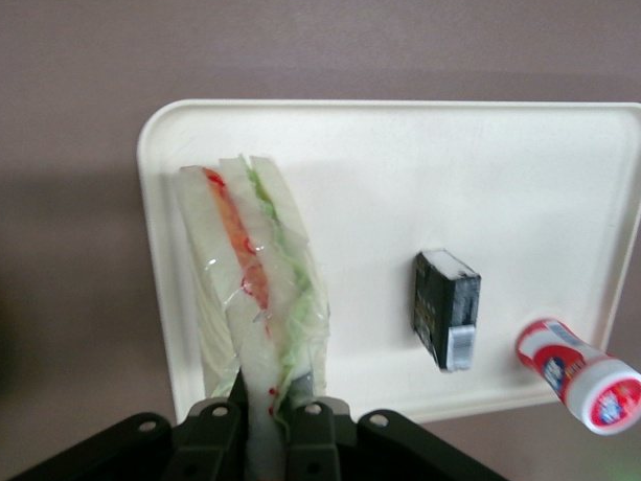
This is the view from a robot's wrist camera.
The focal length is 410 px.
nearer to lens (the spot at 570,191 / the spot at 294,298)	The spot at 294,298
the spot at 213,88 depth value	25.3 cm
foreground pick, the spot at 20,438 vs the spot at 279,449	The spot at 279,449
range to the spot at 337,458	8.9 cm
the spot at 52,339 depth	28.3 cm
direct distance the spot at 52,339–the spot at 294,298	23.5 cm
